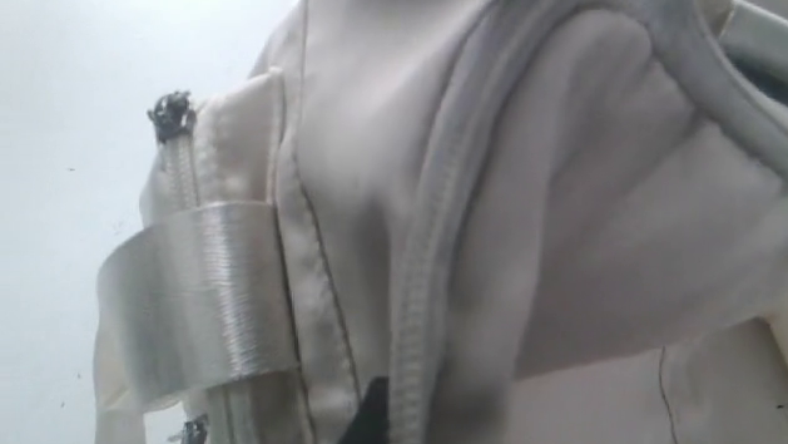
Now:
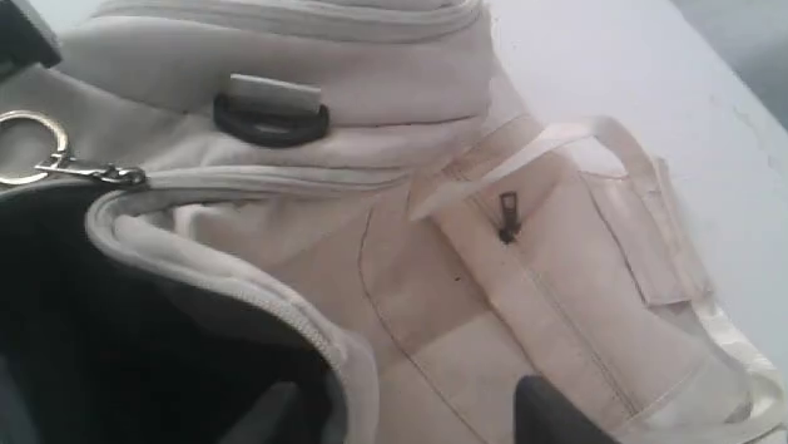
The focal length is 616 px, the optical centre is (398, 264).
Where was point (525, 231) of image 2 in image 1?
out of view
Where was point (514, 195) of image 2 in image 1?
out of view
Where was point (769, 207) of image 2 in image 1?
out of view
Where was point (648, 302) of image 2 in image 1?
out of view
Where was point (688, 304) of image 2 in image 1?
out of view
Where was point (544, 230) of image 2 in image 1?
out of view
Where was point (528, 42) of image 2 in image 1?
out of view
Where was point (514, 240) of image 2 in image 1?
out of view
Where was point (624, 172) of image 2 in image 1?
out of view
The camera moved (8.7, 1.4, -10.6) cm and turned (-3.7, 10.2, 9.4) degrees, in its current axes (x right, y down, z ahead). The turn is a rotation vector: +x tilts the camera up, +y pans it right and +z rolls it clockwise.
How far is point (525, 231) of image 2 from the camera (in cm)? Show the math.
In image 1: out of view, so can't triangulate
Estimated depth ~ 42.2 cm
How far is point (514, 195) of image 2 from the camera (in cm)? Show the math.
In image 1: out of view, so can't triangulate
Estimated depth ~ 42.9 cm
